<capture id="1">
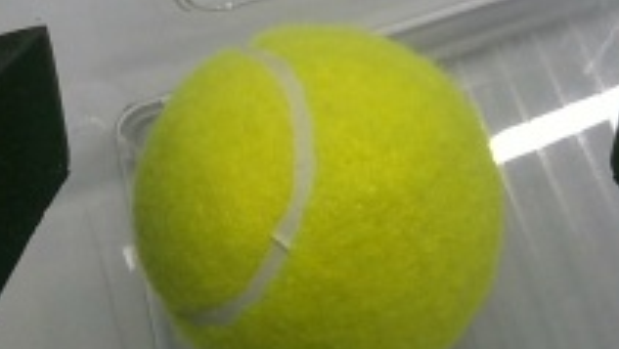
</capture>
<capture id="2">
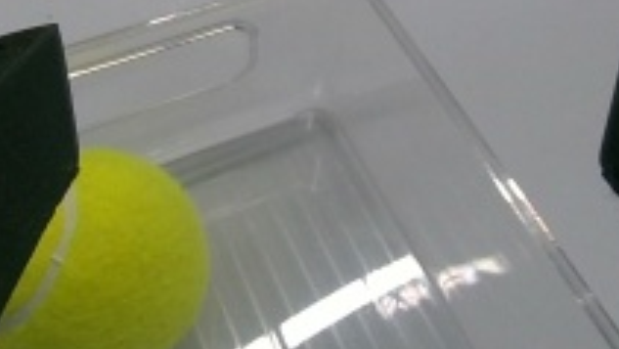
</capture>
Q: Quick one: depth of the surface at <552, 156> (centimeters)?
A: It's 26.4 cm away.
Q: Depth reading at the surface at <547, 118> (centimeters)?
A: 27.4 cm or so.
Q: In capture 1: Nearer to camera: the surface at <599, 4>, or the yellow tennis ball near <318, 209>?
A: Going with the yellow tennis ball near <318, 209>.
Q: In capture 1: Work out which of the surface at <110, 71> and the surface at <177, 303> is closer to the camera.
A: Closer: the surface at <177, 303>
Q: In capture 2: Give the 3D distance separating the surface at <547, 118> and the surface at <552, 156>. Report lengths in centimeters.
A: Looks like 1.9 cm.
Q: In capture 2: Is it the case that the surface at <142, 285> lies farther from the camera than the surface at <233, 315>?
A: no
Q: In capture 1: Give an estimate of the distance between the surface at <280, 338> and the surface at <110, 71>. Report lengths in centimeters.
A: That's roughly 9.7 cm.
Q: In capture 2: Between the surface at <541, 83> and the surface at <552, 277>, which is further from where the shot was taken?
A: The surface at <541, 83>, by depth.
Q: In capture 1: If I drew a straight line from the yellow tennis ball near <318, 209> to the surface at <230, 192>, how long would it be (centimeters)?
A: ~1.3 cm
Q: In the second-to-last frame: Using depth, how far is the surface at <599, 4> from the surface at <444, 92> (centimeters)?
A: 8.4 cm or so.
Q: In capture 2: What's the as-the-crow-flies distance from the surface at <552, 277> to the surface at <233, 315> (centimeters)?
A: approx 10.5 cm
